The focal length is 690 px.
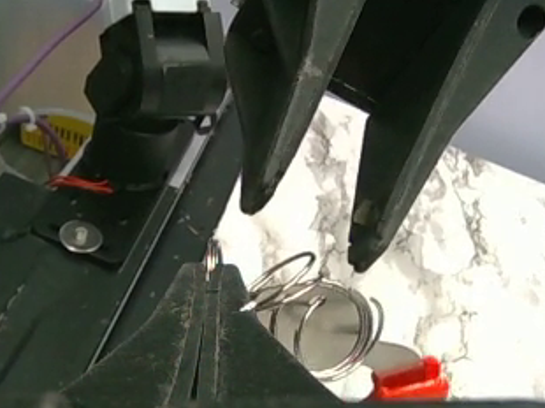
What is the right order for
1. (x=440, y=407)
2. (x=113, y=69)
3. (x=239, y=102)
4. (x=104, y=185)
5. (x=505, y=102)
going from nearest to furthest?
1. (x=440, y=407)
2. (x=239, y=102)
3. (x=113, y=69)
4. (x=104, y=185)
5. (x=505, y=102)

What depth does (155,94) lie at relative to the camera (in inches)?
17.60

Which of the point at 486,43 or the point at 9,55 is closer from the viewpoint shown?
the point at 486,43

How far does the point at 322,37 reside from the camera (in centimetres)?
17.4

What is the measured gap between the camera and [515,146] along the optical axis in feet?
2.574

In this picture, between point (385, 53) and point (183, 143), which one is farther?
point (183, 143)

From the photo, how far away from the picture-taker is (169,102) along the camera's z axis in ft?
1.501

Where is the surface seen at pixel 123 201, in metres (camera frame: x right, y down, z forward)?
(-0.113, -0.002, 0.521)

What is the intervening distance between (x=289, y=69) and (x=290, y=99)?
0.013 m

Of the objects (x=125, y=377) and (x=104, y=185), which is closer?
(x=125, y=377)

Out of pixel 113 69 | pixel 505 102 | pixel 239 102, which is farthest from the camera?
pixel 505 102

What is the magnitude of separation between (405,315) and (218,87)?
22.7 cm

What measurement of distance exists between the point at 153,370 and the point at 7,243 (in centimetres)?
40.4

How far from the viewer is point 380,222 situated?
178mm

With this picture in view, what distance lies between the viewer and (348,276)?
1.816 ft

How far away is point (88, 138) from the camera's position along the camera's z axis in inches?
22.19

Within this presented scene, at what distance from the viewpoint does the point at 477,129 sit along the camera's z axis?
0.782 meters

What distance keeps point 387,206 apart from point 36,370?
0.973ft

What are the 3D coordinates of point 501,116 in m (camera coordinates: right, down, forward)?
(0.251, -0.096, 0.768)

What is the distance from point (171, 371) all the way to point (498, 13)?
0.464 ft

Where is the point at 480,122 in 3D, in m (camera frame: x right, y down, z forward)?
(0.230, -0.091, 0.775)

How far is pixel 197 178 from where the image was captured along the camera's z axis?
23.12 inches

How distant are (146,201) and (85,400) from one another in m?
0.460
